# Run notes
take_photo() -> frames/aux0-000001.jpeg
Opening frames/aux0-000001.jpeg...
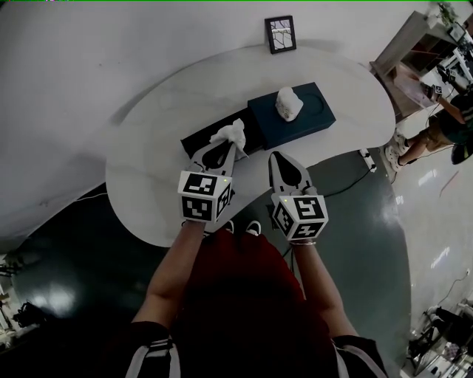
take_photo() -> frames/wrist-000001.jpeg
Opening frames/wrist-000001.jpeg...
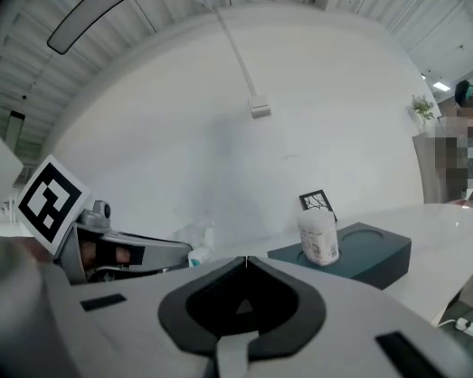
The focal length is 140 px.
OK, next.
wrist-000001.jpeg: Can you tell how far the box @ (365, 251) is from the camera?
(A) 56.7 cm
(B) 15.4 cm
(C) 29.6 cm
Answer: B
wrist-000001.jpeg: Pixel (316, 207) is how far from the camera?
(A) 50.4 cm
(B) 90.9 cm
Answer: A
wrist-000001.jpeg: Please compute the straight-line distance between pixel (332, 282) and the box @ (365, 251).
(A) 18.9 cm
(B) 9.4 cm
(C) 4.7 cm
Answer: A
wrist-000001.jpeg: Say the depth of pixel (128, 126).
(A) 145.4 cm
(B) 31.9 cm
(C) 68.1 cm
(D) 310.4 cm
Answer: C
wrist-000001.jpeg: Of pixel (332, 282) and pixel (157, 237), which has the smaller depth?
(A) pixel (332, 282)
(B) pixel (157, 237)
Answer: A
